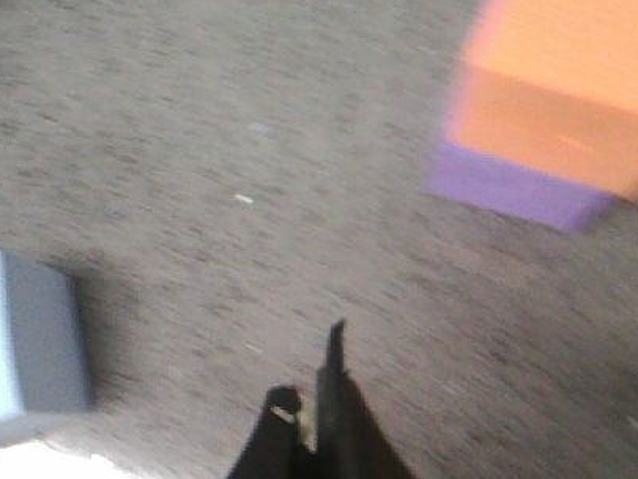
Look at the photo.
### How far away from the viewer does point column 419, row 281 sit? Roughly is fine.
About 31 cm

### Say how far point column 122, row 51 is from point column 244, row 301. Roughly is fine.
About 13 cm

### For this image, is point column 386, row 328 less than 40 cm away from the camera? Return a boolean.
True

